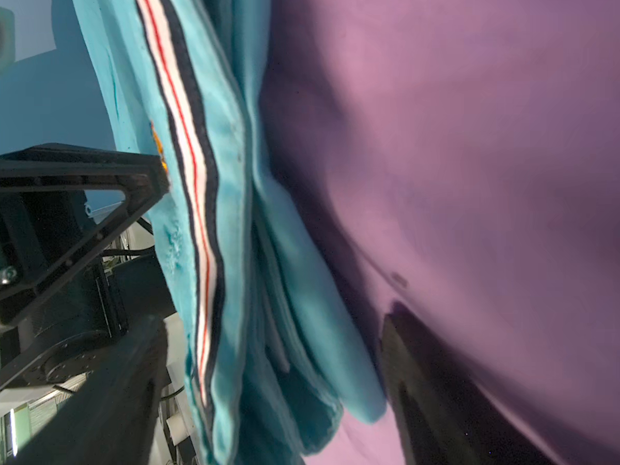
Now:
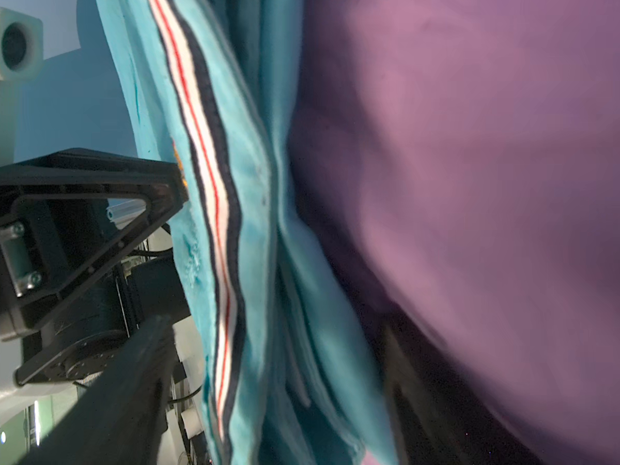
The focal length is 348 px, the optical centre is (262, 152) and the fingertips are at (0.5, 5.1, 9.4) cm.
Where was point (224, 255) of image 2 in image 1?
[203, 219]
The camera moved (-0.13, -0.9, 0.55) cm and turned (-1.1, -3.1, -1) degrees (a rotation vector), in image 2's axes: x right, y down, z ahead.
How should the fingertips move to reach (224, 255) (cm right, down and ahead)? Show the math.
Match in image 1: (203, 219)
Lens distortion: small
Corrected for the turn = (203, 219) rotated by (1.1, 3.1, 1) degrees = (221, 211)
Disparity in y = 211 - 255 = -44 px
Pixels from centre = 211 - 152 = 59 px
Depth = (focal length * move down - pixels from centre * move ahead) / disparity = (348 * (-0.9) - 59 * 0.55) / (-44) = (-313.2 - 32.45) / (-44) = -345.65 / (-44) = 7.9 cm
Right of the camera = (x - centre x) * depth / focal length = (224 - 262) * 7.9 / 348 = -0.9 cm
Down from the camera = (y - centre y) * depth / focal length = (255 - 152) * 7.9 / 348 = 2.3 cm
Offset = (right, down, depth) - fingertips = (-0.9, 2.3, 7.9) - (0.5, 5.1, 9.4) = (-1.4, -2.8, -1.5) cm
If I closed now, would that point be between the fingertips? no
